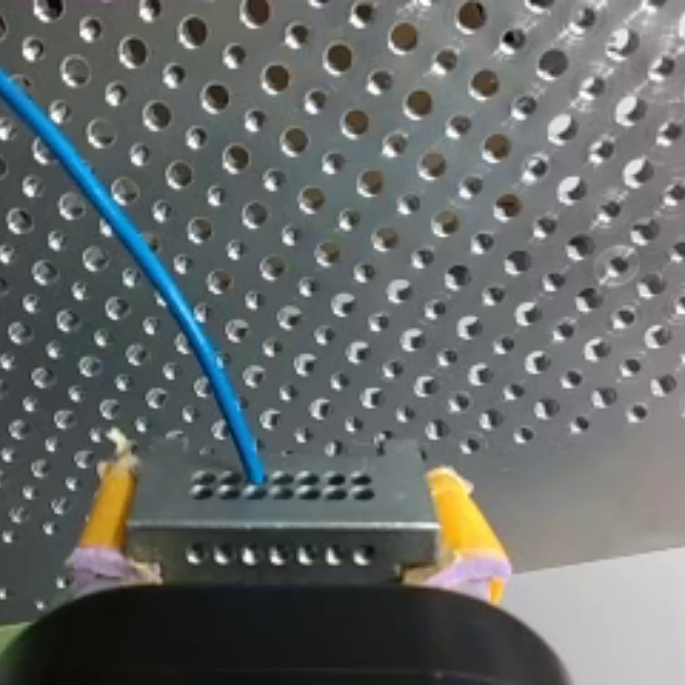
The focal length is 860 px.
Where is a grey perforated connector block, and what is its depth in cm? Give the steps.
Location: (332, 523)
Edges: (132, 513), (435, 513)
Apparent size = 435 - 132 = 303 px
Real size ≈ 4.0 cm
Depth = focal length * real size / apparent size = 860 * 4.0 / 303 = 11.4 cm
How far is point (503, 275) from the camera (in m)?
0.291
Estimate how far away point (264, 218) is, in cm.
29.3
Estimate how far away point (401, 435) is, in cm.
32.9
